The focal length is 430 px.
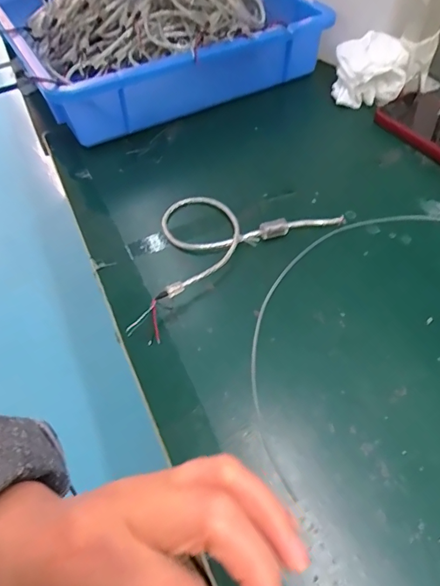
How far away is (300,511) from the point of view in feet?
0.947

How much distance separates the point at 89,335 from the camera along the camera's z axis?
2.250 m

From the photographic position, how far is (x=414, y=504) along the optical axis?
0.938 feet

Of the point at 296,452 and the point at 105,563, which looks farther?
the point at 296,452

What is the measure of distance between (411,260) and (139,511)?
0.345 metres

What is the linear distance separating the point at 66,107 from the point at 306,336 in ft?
1.106

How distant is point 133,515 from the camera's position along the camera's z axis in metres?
0.158

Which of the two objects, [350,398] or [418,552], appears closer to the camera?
[418,552]

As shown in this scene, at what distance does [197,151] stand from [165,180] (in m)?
0.055

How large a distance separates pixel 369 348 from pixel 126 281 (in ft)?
0.744

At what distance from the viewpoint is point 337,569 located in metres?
0.268

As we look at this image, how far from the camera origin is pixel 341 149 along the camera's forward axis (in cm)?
54.8

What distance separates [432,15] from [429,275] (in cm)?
31.5

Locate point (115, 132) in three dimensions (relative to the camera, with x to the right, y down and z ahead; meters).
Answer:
(-0.119, -0.185, 0.496)

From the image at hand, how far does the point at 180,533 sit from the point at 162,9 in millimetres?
597

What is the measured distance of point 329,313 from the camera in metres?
0.373

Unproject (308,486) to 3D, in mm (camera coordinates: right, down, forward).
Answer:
(62, 135, 296)

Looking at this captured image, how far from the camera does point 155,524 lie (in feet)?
0.507

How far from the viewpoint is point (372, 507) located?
0.941ft

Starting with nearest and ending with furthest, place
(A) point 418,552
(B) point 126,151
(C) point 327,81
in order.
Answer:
(A) point 418,552
(B) point 126,151
(C) point 327,81

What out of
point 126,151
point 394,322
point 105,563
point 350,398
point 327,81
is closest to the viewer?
point 105,563

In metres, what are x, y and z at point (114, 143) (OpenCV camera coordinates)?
(-0.124, -0.176, 0.508)
